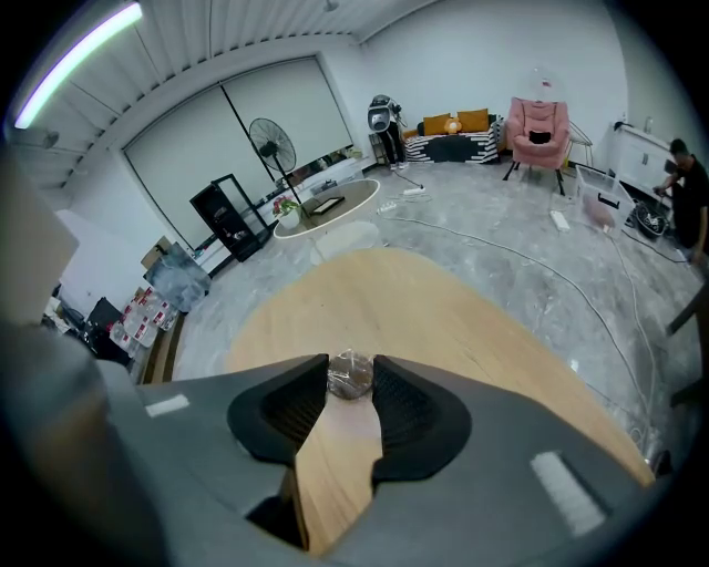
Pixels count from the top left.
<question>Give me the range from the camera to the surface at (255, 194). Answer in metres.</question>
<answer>2.439 m.</answer>
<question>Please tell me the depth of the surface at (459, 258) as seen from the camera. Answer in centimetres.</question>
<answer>83.4 cm.</answer>
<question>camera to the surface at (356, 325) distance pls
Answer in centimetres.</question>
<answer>26.4 cm.</answer>
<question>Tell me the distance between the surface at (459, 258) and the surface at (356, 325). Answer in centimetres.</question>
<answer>83.6 cm.</answer>
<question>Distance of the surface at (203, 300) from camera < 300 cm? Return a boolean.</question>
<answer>True</answer>
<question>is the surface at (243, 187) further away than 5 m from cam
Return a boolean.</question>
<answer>False</answer>
